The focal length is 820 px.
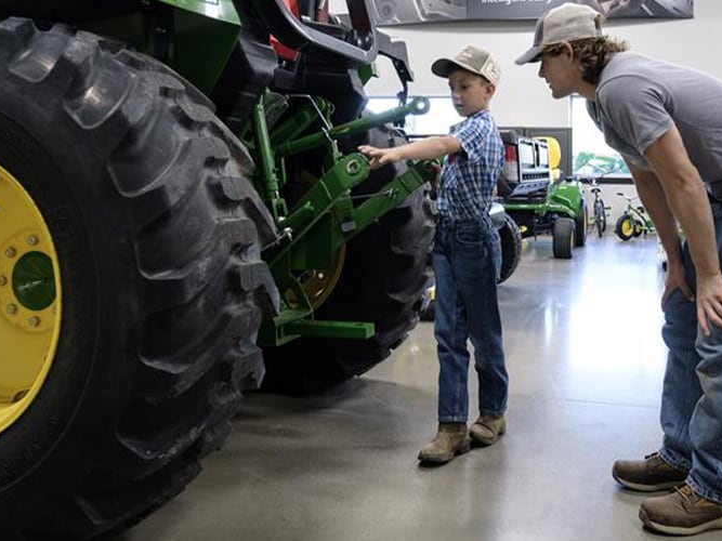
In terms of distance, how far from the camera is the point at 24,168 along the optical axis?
1912 millimetres

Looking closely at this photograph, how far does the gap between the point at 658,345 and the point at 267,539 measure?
129 inches

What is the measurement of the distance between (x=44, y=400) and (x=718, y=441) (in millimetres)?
1793

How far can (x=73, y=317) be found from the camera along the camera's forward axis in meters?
1.87

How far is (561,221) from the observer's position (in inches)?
369

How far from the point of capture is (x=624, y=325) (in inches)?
215

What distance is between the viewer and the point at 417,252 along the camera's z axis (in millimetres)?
3407

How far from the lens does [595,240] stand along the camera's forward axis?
1228 cm

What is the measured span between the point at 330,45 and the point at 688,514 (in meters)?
1.79

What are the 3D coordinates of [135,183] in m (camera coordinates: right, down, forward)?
(-0.49, -0.19, 1.82)

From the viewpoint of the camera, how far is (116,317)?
1.81 meters

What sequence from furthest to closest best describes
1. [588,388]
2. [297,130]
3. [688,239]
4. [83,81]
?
[588,388]
[297,130]
[688,239]
[83,81]

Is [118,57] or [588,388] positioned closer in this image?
[118,57]

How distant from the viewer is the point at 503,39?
14.2m

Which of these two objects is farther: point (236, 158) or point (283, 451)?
point (283, 451)

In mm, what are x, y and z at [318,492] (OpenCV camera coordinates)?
(-134, 708, 2624)

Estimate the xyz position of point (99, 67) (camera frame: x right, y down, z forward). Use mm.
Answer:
(-596, -462, 1891)

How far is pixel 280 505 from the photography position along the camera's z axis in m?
2.52

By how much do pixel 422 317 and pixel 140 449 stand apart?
4092mm

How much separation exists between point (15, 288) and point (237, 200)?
699 millimetres

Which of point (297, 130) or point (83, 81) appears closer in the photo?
point (83, 81)

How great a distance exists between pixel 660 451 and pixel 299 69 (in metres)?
1.91

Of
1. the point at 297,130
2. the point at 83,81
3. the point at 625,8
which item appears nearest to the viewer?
the point at 83,81
